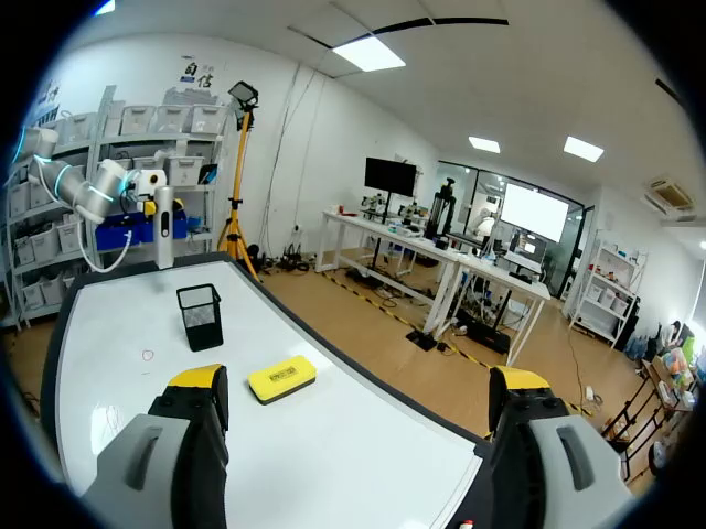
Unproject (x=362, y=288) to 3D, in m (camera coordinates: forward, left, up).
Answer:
(2.681, -0.042, -0.213)

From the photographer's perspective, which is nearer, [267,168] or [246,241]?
[267,168]

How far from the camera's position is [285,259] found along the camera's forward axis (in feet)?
9.430

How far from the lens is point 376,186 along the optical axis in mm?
2569

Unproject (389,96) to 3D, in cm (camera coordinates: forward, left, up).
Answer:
(280.5, -47.6, 264.2)

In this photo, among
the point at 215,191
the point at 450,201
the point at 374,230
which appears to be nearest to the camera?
the point at 215,191

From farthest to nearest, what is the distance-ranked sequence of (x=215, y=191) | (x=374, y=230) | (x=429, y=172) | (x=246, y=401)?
(x=429, y=172), (x=374, y=230), (x=215, y=191), (x=246, y=401)

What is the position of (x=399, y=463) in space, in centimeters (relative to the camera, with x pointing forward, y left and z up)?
(23.0, -5.6, -26.3)

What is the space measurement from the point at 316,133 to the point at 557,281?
588.2 cm

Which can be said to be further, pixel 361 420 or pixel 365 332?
pixel 365 332

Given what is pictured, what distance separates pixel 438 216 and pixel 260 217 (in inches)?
113.82

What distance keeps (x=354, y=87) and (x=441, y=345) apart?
11.581 ft

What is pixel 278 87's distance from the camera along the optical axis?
6.423 ft

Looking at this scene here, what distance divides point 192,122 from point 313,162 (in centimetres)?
183.1

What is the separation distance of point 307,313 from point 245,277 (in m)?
1.370

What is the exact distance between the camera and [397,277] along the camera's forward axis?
10.610 ft

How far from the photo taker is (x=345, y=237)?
3.881m

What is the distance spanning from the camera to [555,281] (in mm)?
4103

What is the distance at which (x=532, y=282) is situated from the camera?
151.6 cm

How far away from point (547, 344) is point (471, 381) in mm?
1530

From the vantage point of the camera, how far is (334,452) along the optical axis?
0.779 ft

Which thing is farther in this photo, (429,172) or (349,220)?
(429,172)

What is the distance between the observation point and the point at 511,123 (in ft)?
7.767
